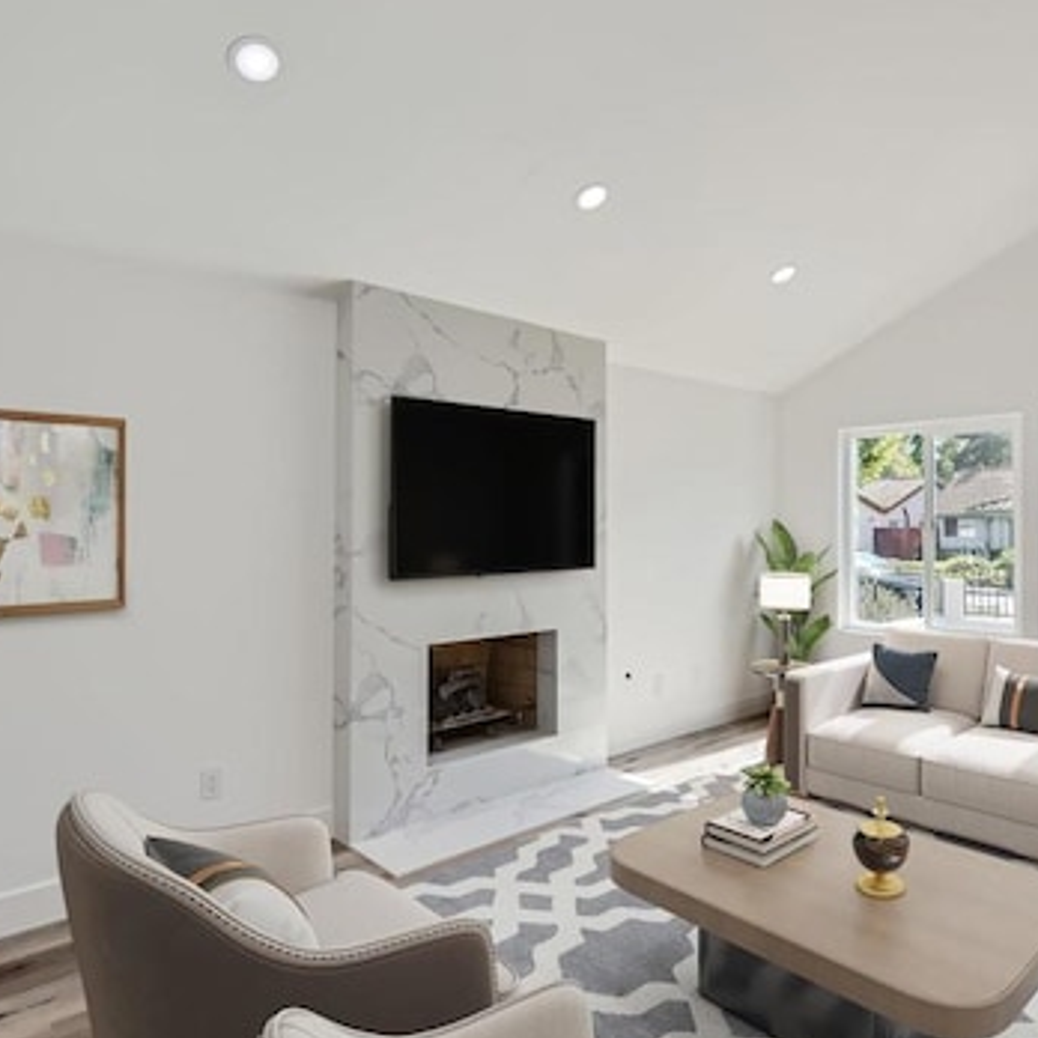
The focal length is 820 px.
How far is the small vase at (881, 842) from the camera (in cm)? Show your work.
Edges: (882, 798), (870, 897)
Physical size ≈ 28.2 cm
Size in pixels = √((882 − 870)² + (897 − 798)²) = 100 px
Depth = focal length × physical size / size in pixels = 820 × 28.2 / 100 = 231.2 cm
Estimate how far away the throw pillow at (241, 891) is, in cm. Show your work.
Edges: (150, 835), (317, 948)
Physical size ≈ 40.3 cm
Size in pixels = √((317 − 150)² + (948 − 835)²) = 202 px
Depth = focal length × physical size / size in pixels = 820 × 40.3 / 202 = 163.6 cm
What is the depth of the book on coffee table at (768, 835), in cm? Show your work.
Edges: (704, 828), (814, 827)
Physical size ≈ 35.1 cm
Size in pixels = √((814 − 704)² + (828 − 827)²) = 110 px
Depth = focal length × physical size / size in pixels = 820 × 35.1 / 110 = 261.7 cm
